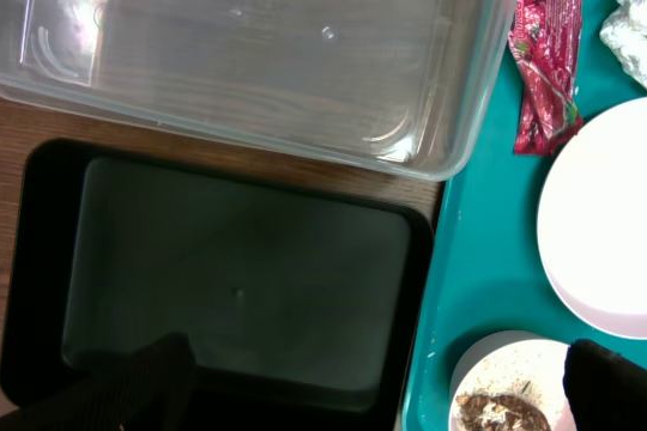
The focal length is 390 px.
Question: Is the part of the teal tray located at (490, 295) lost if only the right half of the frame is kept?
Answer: No

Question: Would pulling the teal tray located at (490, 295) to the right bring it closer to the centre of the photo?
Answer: No

